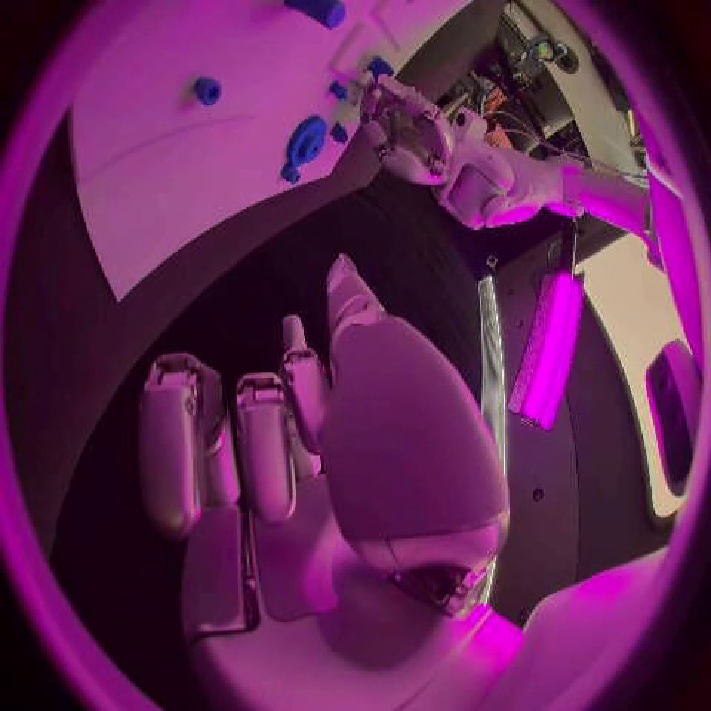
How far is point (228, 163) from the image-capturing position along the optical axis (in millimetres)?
138

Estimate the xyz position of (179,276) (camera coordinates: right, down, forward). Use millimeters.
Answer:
(-220, -82, 196)

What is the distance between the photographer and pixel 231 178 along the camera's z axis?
0.517 ft

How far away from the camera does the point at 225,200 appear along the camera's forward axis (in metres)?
0.177

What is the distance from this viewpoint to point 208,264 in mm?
245

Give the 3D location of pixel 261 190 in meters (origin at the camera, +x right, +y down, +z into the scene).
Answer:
(-0.119, -0.179, 0.220)

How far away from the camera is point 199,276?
9.48 inches

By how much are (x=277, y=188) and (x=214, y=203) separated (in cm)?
11.8

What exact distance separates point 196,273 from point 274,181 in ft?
0.504

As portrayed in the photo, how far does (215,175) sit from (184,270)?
11.7 centimetres

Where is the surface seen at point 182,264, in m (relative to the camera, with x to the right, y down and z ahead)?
(-0.208, -0.091, 0.188)

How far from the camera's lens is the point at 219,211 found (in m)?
0.180

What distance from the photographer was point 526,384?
16.05 inches

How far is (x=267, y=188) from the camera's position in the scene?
22.8cm

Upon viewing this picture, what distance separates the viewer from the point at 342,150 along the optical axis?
12.12 inches
